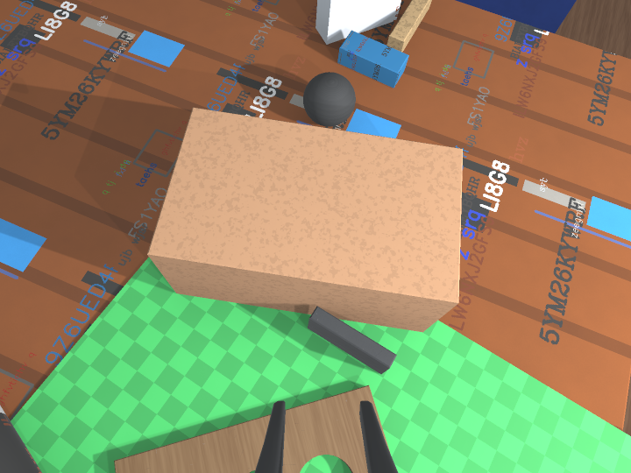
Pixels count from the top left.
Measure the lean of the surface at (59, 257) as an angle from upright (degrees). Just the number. 90
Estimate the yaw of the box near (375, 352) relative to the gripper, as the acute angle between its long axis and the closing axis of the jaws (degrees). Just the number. 32
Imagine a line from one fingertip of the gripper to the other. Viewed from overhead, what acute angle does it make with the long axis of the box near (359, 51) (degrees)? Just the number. 28
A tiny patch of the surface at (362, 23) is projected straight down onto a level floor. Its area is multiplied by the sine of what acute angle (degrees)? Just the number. 0
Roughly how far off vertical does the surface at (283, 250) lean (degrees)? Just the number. 90
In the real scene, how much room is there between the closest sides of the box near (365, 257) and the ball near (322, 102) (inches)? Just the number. 2
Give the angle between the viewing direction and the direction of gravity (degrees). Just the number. 23
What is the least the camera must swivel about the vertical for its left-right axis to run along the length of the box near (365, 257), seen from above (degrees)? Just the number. 8
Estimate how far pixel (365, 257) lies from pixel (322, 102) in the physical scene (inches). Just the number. 6
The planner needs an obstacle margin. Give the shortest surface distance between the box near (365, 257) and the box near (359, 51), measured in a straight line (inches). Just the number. 4
